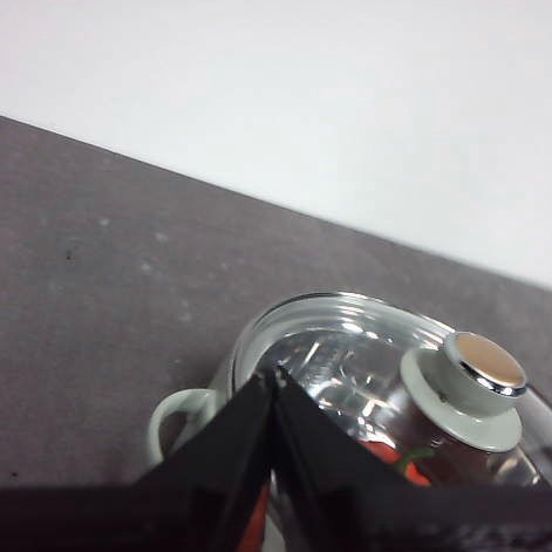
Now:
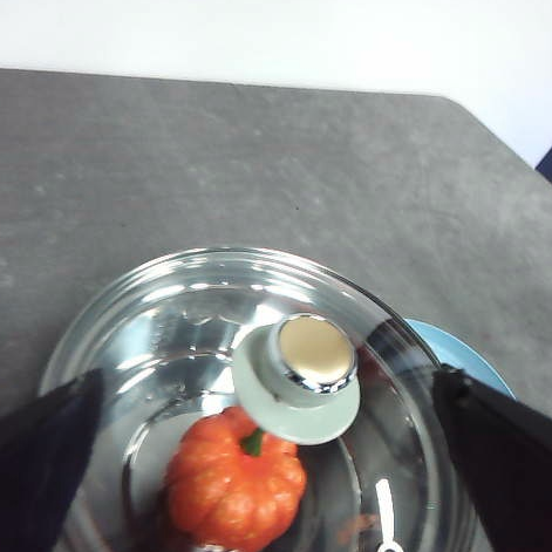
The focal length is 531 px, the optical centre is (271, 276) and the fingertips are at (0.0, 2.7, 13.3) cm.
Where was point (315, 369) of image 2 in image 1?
[488, 373]
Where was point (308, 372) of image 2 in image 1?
[482, 372]
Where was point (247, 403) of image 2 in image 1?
[418, 396]
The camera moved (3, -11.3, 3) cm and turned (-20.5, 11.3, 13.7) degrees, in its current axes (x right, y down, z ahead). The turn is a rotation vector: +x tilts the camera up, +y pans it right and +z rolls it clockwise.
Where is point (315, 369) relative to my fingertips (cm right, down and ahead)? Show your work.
Same point in image 1: (488, 373)
Lens distortion: small
With the camera's turn undone = (488, 373) rotated by (20.5, -11.3, -13.7) degrees = (369, 142)
Parallax in y = 142 - 369 = -227 px
Pixels from centre = 142 - 276 = -134 px
Depth = (focal length × move down - pixels from centre × move ahead) / parallax = (531 × (-11.3) - (-134) × 3) / (-227) = (-6000.3 - (-402)) / (-227) = -5598.3 / (-227) = 24.7 cm
Right of the camera = (x - centre x) × depth / focal length = (315 - 271) × 24.7 / 531 = 2.0 cm
Down from the camera = (y - centre y) × depth / focal length = (369 - 276) × 24.7 / 531 = 4.3 cm
Offset = (right, down, depth) - fingertips = (2.0, 4.3, 24.7) - (0.0, 2.7, 13.3) = (2.0, 1.6, 11.4) cm
Between the fingers? no
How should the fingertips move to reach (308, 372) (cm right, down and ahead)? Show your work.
Same point in image 1: (482, 372)
Lens distortion: small
With the camera's turn undone = (482, 372) rotated by (20.5, -11.3, -13.7) degrees = (364, 142)
Parallax in y = 142 - 372 = -230 px
Pixels from centre = 142 - 276 = -134 px
Depth = (focal length × move down - pixels from centre × move ahead) / parallax = (531 × (-11.3) - (-134) × 3) / (-230) = (-6000.3 - (-402)) / (-230) = -5598.3 / (-230) = 24.3 cm
Right of the camera = (x - centre x) × depth / focal length = (308 - 271) × 24.3 / 531 = 1.7 cm
Down from the camera = (y - centre y) × depth / focal length = (372 - 276) × 24.3 / 531 = 4.4 cm
Offset = (right, down, depth) - fingertips = (1.7, 4.4, 24.3) - (0.0, 2.7, 13.3) = (1.7, 1.7, 11.0) cm
Between the fingers? no
